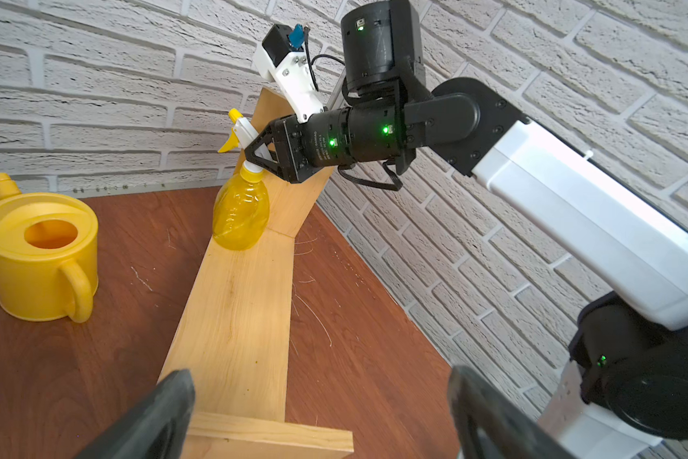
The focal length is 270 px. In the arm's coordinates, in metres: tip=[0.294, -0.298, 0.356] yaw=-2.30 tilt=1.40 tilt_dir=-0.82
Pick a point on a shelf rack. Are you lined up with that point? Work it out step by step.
Shelf rack: pixel (234, 316)
Where the gripper would land, going straight down: below the picture
Offset right in the picture ≈ -0.005 m
Offset up in the picture ≈ 0.184 m
Picture right, in the arm's axes = (cos(yaw), sin(yaw)) = (cos(-2.30), sin(-2.30)) = (-0.666, -0.746)
Picture up, in the arm's axes = (-sin(yaw), cos(yaw)) = (0.746, -0.666)
Move = offset right × picture right + offset up × picture up = -0.005 × (-0.666, -0.746) + 0.184 × (0.746, -0.666) = (0.141, -0.119) m
Goal = tip + move = (0.294, -0.298) + (0.141, -0.119) = (0.435, -0.417) m
Length of the move = √(0.141² + (-0.119)²) = 0.185 m
Lined up (within 0.02 m)? 0.185 ≥ 0.02, so no
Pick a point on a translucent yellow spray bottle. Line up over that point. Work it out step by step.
Translucent yellow spray bottle: pixel (241, 211)
Where the gripper would land, going straight down: below the picture
Offset right in the picture ≈ -0.046 m
Offset up in the picture ≈ 0.297 m
Picture right, in the arm's axes = (cos(yaw), sin(yaw)) = (cos(-2.30), sin(-2.30)) = (-0.666, -0.746)
Picture up, in the arm's axes = (-sin(yaw), cos(yaw)) = (0.746, -0.666)
Move = offset right × picture right + offset up × picture up = -0.046 × (-0.666, -0.746) + 0.297 × (0.746, -0.666) = (0.252, -0.163) m
Goal = tip + move = (0.294, -0.298) + (0.252, -0.163) = (0.546, -0.461) m
Length of the move = √(0.252² + (-0.163)²) = 0.300 m
Lined up before moving (within 0.02 m)? 0.300 ≥ 0.02, so no
